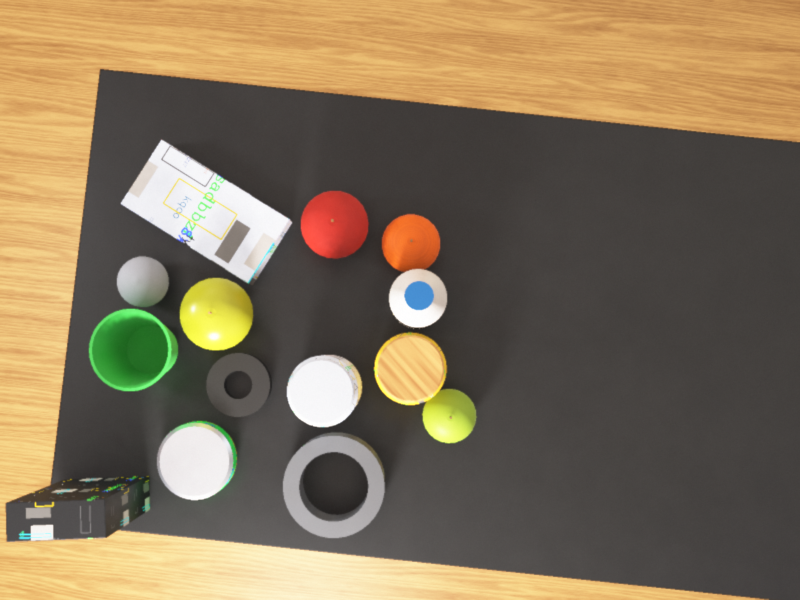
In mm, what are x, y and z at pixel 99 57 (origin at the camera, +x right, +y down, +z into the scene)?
(-562, -454, 1988)

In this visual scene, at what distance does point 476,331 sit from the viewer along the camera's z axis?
4.002ft

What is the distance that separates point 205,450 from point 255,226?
0.838 feet

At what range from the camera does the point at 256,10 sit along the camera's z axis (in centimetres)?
199.2

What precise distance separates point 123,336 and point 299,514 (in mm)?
281

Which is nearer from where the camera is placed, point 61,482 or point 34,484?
point 61,482

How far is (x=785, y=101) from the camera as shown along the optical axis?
1.985m

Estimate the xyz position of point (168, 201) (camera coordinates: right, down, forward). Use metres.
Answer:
(-0.260, -0.111, 1.192)

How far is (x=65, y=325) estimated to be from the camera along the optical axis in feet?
6.451

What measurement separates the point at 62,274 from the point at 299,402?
104.2 centimetres

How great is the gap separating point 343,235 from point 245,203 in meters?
0.123

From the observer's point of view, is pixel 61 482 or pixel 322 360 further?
pixel 61 482

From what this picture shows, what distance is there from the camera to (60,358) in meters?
1.964

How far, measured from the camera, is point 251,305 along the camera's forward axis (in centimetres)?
118.2

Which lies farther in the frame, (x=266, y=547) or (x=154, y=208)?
(x=266, y=547)

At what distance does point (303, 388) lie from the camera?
3.553 ft

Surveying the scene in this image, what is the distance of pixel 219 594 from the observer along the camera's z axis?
76.57 inches
